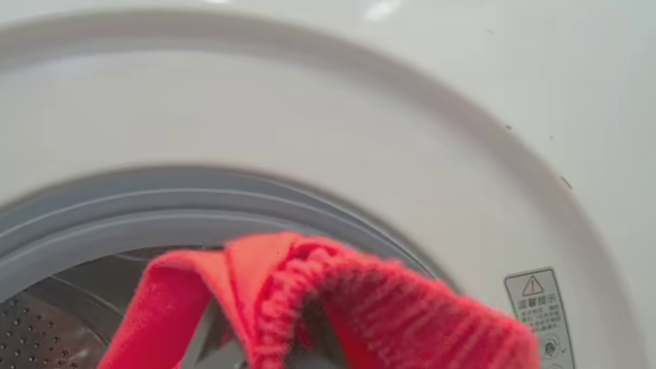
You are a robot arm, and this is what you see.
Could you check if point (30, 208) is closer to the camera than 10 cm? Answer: no
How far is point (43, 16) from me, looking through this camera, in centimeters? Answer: 20.6
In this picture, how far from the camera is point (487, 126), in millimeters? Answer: 256
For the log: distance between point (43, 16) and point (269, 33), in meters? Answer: 0.088
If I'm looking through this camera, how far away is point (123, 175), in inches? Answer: 8.7
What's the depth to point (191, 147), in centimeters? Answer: 22.7
